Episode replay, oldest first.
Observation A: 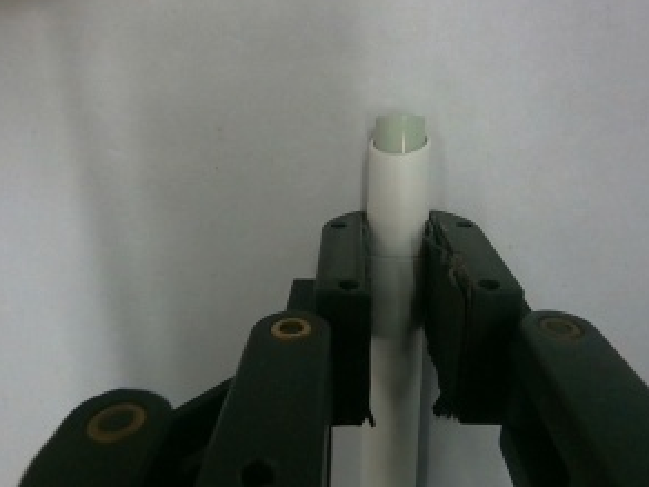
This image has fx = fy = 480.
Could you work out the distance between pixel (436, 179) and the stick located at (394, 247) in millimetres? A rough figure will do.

26

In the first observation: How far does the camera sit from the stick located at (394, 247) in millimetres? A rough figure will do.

93

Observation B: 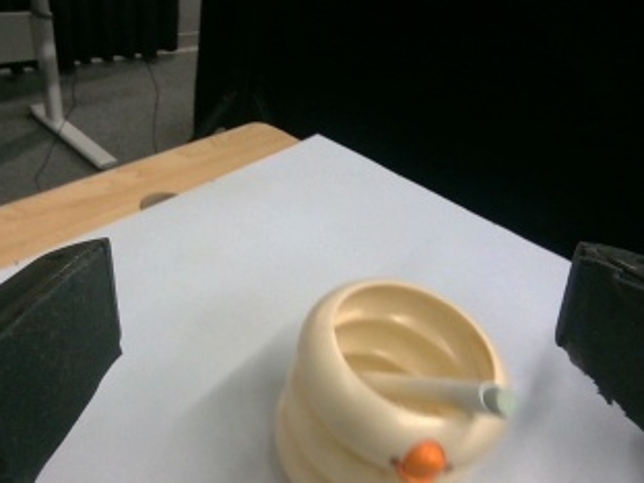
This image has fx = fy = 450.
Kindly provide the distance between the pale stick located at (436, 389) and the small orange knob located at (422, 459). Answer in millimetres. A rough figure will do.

30

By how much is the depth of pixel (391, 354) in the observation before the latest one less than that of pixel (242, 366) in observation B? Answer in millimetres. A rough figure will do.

203

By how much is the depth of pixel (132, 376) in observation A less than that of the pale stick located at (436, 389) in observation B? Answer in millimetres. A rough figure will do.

65

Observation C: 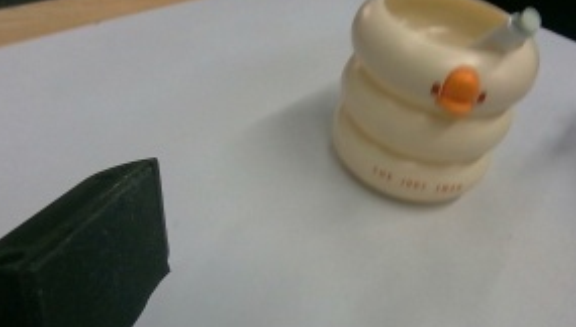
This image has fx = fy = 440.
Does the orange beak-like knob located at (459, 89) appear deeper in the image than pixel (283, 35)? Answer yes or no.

No

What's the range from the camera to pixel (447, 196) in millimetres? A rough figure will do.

252

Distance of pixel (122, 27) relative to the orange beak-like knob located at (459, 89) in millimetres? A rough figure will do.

294

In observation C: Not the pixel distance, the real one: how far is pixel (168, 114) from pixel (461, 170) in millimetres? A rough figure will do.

191

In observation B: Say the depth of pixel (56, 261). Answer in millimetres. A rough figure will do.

75

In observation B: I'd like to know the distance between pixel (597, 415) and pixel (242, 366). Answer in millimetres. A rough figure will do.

264

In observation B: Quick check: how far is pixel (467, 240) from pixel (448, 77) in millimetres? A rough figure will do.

747

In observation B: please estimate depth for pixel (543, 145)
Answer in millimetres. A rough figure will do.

1031

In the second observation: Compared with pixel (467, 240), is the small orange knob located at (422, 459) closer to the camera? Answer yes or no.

Yes

